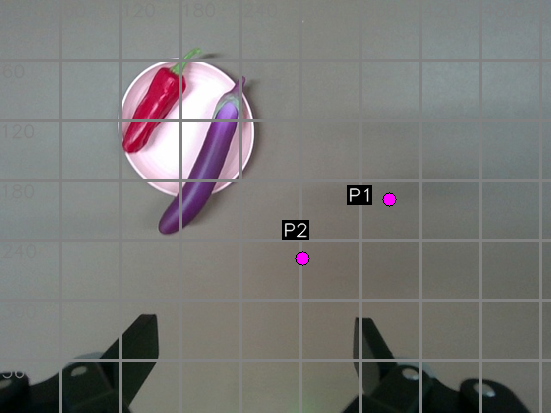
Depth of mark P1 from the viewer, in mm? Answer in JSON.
{"value_mm": 541}
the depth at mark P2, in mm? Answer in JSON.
{"value_mm": 569}
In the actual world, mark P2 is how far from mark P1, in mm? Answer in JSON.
{"value_mm": 174}
